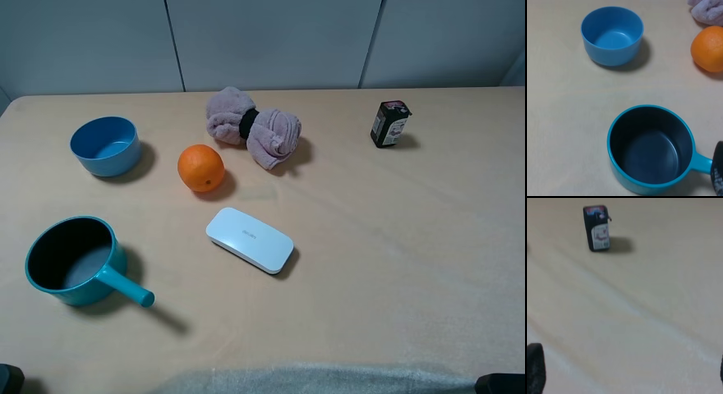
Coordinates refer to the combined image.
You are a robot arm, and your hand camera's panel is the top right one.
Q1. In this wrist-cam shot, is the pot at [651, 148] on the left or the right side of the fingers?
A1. Right.

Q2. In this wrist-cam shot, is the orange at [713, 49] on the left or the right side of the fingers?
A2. Right.

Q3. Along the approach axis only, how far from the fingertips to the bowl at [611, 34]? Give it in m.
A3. 0.408 m.

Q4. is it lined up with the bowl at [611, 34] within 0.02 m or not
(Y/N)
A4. N.

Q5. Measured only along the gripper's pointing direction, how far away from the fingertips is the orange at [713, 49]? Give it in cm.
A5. 29.0 cm.

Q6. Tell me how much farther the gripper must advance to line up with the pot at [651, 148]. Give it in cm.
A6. 19.4 cm.

